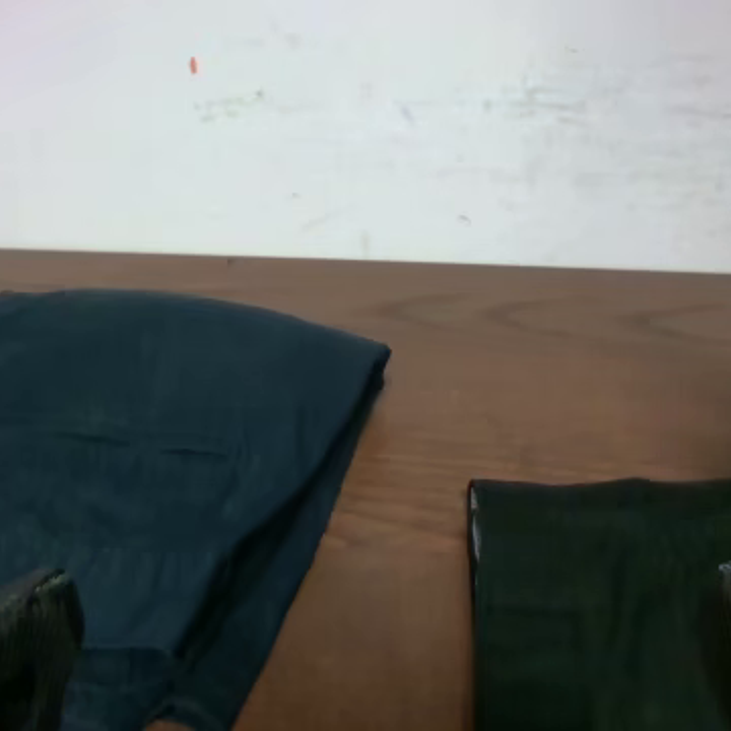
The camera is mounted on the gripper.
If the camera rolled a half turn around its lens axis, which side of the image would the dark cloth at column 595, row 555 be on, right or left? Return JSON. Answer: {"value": "left"}
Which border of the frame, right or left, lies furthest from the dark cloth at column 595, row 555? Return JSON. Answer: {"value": "left"}
